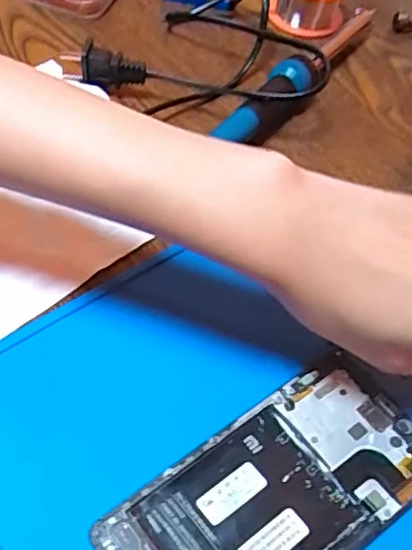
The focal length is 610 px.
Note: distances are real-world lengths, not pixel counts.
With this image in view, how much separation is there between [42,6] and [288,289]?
0.317 metres

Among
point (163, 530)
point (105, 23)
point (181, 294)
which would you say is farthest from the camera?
point (105, 23)

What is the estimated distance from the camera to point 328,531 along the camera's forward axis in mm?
247

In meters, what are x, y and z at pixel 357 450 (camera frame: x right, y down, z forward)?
(0.067, 0.079, 0.272)

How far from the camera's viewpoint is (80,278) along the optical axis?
31.2 centimetres

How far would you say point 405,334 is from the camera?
24.1cm

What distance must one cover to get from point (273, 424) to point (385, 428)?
0.051 meters

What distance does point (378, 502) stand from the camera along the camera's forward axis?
258 mm

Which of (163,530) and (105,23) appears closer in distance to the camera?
(163,530)

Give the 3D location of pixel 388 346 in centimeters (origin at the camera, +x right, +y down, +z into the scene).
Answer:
(7.0, 3.0, 24.8)

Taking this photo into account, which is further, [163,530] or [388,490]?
[388,490]

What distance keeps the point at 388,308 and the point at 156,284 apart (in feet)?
0.399

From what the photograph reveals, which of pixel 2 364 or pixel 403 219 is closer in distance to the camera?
pixel 403 219

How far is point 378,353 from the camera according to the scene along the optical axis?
0.831ft

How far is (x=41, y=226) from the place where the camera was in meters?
0.324

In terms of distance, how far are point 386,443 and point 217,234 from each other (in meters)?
0.124

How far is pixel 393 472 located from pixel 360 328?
7.1cm

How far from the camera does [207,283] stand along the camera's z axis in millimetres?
326

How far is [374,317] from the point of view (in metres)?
0.242

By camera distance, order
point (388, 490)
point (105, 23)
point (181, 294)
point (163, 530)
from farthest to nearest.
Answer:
1. point (105, 23)
2. point (181, 294)
3. point (388, 490)
4. point (163, 530)

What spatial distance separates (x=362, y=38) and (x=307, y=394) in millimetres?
301

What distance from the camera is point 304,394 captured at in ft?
0.934

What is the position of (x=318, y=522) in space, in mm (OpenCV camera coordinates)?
(47, 103, 249)
